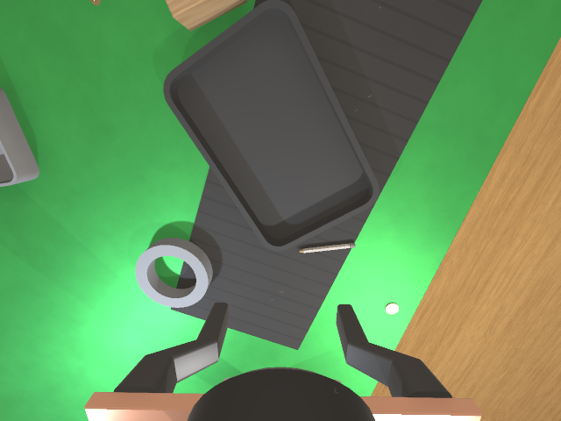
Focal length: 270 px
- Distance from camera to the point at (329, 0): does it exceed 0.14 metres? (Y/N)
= Y
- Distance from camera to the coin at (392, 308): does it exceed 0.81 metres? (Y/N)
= N
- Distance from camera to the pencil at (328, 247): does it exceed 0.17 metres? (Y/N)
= Y
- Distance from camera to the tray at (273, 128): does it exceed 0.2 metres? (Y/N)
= Y
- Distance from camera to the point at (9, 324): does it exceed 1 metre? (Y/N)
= N
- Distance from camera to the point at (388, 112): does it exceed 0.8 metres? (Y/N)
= N
